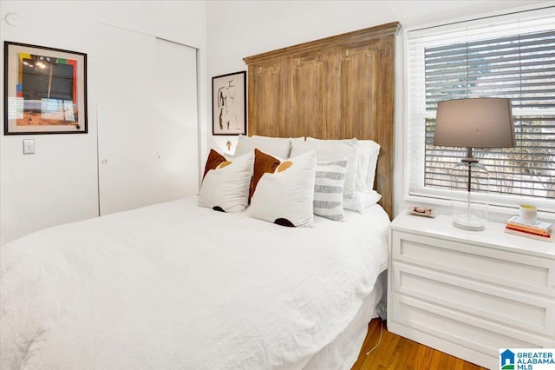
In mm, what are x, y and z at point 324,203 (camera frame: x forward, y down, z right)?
(1976, 117, 296)

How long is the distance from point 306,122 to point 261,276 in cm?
183

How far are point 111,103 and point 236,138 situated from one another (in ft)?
4.09

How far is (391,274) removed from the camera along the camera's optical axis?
198 centimetres

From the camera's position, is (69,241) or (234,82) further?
(234,82)

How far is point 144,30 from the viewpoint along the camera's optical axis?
3111mm

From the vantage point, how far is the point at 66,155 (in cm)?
269

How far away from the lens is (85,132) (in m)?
2.78

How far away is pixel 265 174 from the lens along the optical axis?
2041mm

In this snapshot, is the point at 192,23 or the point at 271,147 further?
the point at 192,23

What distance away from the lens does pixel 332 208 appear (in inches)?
77.2

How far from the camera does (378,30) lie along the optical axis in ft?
7.54

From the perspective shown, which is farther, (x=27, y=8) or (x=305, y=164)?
(x=27, y=8)

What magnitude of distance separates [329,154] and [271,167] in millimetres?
419

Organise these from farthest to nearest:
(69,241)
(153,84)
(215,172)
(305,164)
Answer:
1. (153,84)
2. (215,172)
3. (305,164)
4. (69,241)

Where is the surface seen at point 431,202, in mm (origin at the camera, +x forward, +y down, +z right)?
(2225, 125, 1085)

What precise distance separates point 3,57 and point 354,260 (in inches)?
112

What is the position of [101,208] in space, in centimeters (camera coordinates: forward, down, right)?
(294, 21, -165)

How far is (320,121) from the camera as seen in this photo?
2.67 m

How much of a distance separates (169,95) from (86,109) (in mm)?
884

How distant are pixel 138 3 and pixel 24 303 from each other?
2.97 metres

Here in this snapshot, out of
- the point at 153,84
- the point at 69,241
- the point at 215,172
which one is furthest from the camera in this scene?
the point at 153,84

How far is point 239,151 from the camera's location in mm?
2748
